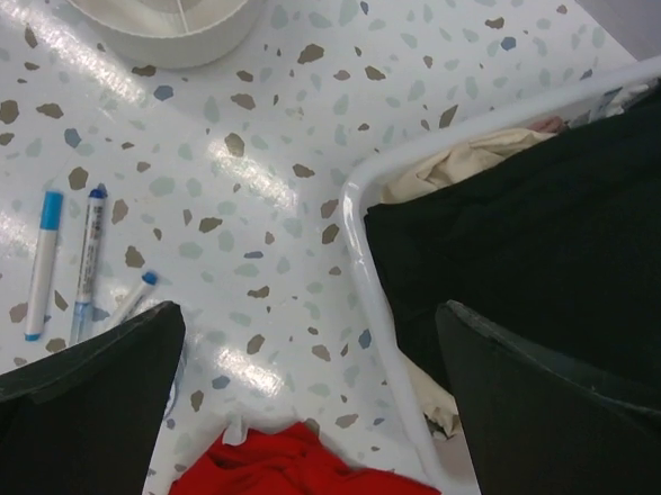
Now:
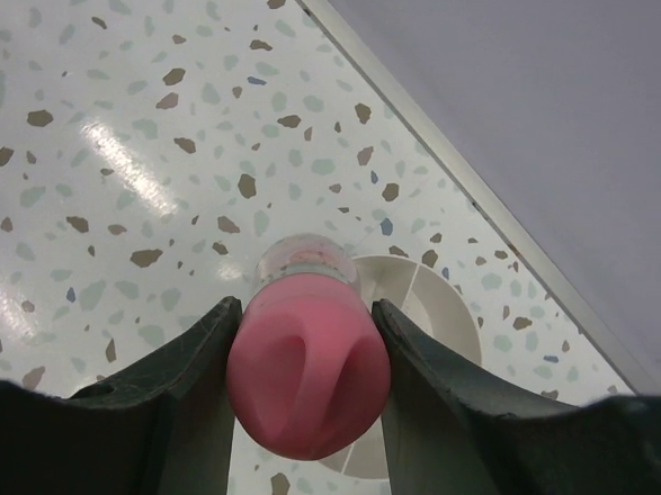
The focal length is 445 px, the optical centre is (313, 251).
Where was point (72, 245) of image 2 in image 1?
out of view
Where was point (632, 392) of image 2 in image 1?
on the gripper
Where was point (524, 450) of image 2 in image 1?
on the gripper
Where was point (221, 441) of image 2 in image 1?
on the gripper
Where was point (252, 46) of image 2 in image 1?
out of view
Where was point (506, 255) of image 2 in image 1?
out of view
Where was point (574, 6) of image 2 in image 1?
out of view
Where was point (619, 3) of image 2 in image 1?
out of view
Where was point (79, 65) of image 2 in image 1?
out of view
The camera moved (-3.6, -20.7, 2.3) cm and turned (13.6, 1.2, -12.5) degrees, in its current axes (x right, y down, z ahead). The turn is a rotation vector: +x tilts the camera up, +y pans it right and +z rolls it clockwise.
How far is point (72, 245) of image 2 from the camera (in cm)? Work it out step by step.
Match in image 1: out of view, so can't triangulate
Depth by eye ≈ 35.1 cm
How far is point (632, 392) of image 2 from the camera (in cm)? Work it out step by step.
Match in image 1: it moves with the camera, so can't triangulate
Depth by eye ≈ 3.4 cm
